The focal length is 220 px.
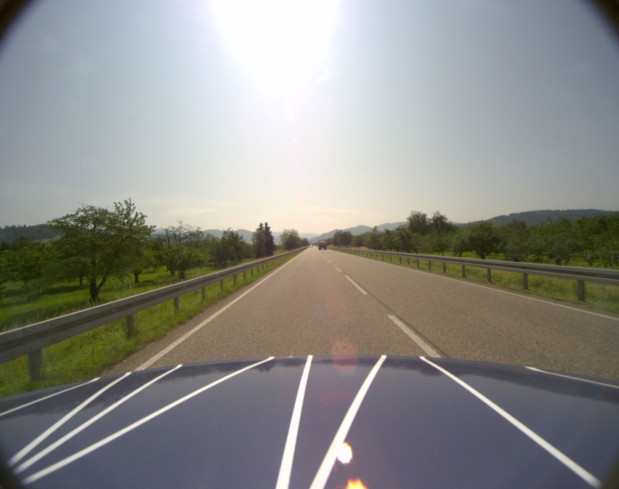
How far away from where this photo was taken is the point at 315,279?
10539mm

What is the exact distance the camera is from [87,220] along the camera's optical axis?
2127cm

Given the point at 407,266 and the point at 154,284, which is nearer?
the point at 407,266

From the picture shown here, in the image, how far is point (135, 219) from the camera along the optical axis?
22188 mm

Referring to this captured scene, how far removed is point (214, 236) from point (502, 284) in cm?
5991

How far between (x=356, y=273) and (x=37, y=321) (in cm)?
2414

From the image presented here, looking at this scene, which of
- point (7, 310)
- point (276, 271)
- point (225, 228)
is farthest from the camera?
point (225, 228)

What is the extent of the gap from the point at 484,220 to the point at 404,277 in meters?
29.8

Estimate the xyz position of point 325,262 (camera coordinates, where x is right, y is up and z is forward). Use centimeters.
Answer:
(131, -144, 1978)

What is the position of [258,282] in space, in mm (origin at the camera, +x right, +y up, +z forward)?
(-2494, -1689, 10376)

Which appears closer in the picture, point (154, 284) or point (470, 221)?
point (154, 284)

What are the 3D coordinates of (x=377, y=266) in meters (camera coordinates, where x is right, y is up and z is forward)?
(4.62, -1.35, 14.95)

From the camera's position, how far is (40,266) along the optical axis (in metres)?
25.2

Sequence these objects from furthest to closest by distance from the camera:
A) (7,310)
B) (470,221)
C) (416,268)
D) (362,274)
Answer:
(470,221) > (7,310) > (416,268) > (362,274)

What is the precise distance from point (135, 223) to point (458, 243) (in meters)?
41.8

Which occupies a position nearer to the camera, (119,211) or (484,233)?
(119,211)

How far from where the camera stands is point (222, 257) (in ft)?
162

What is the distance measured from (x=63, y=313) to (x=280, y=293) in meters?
23.0

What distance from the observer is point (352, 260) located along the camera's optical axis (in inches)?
837

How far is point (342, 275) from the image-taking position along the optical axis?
37.8 feet

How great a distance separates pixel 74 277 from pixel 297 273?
72.2 ft

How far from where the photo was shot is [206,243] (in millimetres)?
60727

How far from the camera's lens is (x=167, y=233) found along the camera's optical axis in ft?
126
